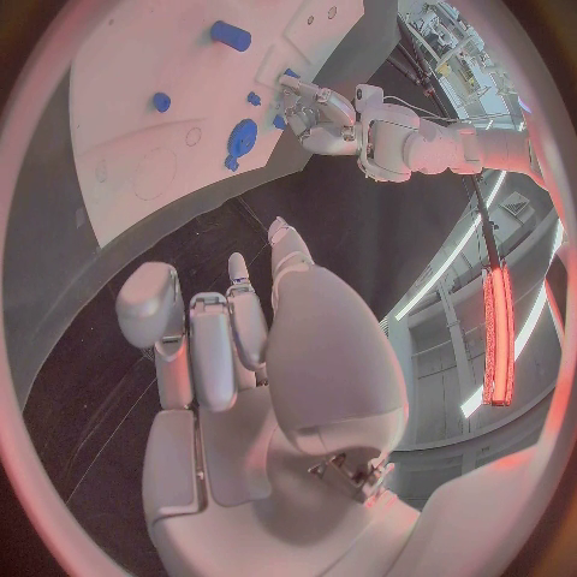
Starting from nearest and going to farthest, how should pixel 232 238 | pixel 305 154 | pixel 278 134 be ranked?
pixel 278 134
pixel 305 154
pixel 232 238

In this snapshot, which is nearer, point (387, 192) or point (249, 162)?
point (249, 162)

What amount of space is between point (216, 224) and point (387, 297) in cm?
121.0

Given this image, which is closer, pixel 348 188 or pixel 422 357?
pixel 348 188

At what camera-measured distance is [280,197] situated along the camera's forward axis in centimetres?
94.4

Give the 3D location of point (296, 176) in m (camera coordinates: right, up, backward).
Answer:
(0.081, 0.538, -0.879)

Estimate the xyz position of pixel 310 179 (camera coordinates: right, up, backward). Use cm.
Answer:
(16.7, 52.1, -87.9)

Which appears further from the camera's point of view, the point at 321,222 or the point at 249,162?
the point at 321,222

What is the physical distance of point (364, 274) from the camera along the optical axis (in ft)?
3.400

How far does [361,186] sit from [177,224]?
972mm

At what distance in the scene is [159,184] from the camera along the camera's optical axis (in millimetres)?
163

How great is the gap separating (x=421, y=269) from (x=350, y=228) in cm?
63.9

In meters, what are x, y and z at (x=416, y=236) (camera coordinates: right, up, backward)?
(0.929, 0.291, -0.878)

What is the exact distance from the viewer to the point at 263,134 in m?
0.282

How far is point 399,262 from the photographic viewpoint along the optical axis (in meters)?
0.965

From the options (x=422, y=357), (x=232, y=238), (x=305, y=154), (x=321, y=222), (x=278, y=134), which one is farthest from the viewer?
(x=422, y=357)

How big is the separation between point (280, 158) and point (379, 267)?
899 millimetres

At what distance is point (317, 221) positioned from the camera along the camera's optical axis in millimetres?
967

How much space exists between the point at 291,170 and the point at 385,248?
75.3 cm

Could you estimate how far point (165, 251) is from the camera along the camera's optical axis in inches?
23.48

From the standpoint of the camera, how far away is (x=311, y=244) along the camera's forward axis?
101.8cm

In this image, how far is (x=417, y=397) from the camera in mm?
1794

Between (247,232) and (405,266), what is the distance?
3.582 ft
